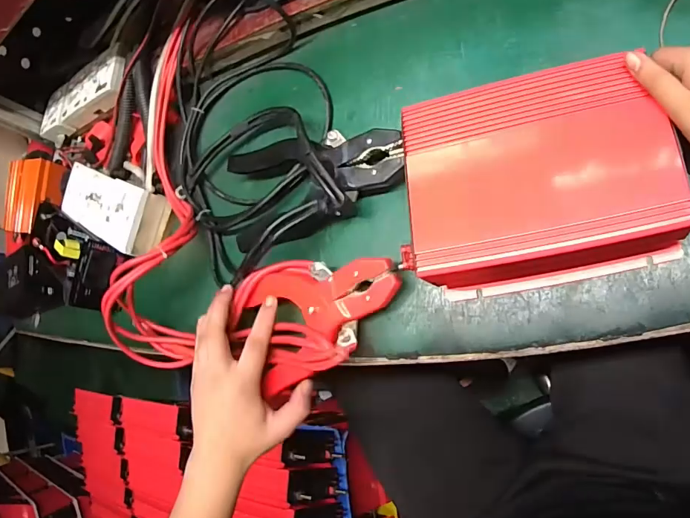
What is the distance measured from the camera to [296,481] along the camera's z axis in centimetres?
64.3

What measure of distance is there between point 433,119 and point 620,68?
15.2 cm

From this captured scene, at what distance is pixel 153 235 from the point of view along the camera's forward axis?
56.1cm

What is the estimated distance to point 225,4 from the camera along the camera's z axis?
516 mm

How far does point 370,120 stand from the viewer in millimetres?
447

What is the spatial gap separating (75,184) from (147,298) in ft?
0.76

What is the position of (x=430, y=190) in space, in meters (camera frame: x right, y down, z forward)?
(0.138, -0.111, 0.729)

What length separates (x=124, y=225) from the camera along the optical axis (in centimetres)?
54.0

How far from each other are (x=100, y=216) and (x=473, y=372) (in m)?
0.75

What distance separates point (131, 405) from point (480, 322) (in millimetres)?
744

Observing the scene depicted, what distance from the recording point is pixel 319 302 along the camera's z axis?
1.362 ft

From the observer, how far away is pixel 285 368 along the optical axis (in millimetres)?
429

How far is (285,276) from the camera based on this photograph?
1.447 ft

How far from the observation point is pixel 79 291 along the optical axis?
1.827ft

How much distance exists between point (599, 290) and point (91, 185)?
0.66 metres

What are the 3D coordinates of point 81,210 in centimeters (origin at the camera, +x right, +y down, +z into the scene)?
(-40.3, -5.9, 61.1)

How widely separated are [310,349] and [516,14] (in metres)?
0.38

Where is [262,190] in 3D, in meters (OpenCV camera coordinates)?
(-0.096, -0.076, 0.515)
